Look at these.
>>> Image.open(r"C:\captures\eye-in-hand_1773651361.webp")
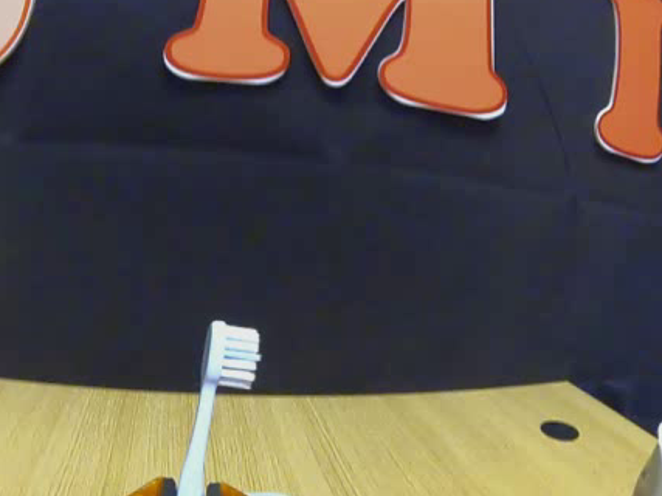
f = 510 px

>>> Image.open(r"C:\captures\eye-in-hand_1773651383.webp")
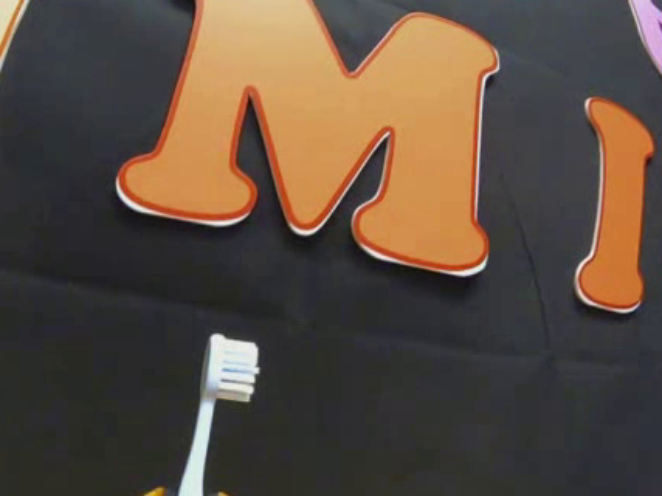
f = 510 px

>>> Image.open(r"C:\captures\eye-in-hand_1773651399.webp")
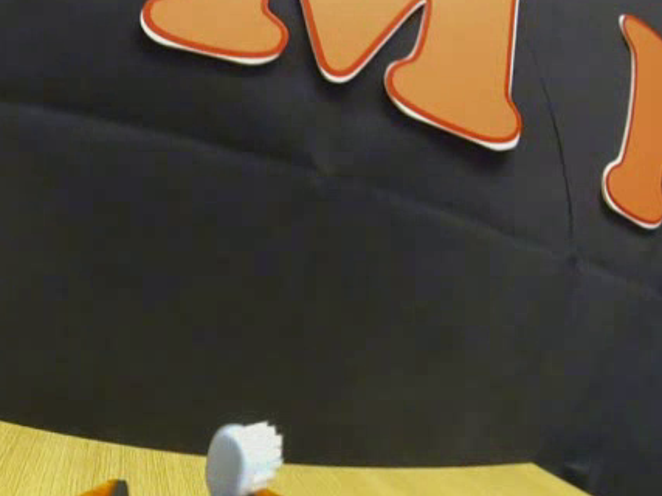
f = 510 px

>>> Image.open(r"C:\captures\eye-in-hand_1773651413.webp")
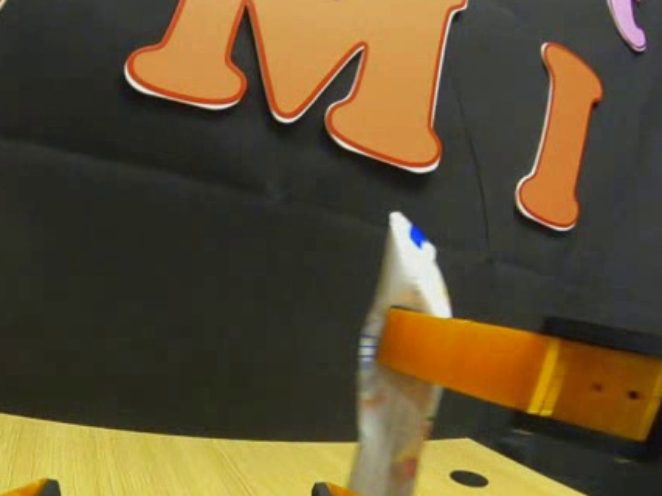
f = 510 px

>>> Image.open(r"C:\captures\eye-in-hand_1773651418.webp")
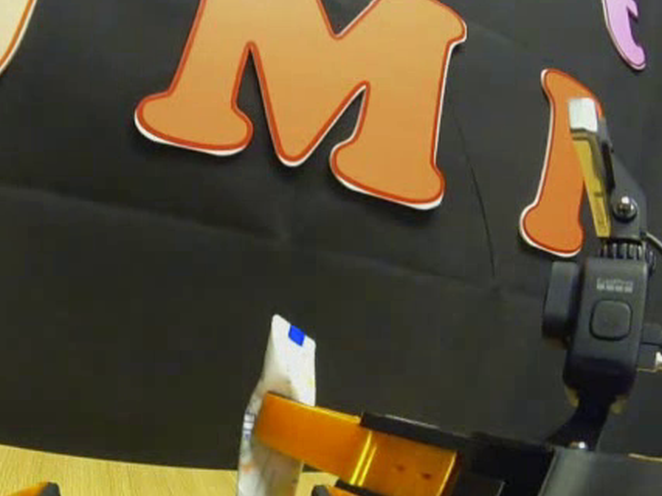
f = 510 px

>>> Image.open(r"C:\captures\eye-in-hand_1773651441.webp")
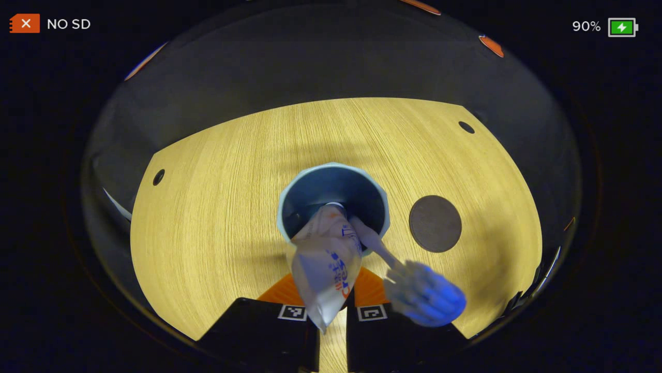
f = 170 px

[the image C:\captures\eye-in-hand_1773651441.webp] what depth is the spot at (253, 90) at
0.248 meters
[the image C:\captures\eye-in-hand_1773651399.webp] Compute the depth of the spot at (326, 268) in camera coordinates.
0.434 meters
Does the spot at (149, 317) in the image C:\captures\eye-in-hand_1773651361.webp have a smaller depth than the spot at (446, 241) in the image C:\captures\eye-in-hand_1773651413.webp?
Yep
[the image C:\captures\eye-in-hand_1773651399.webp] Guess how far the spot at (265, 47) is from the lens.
0.378 meters
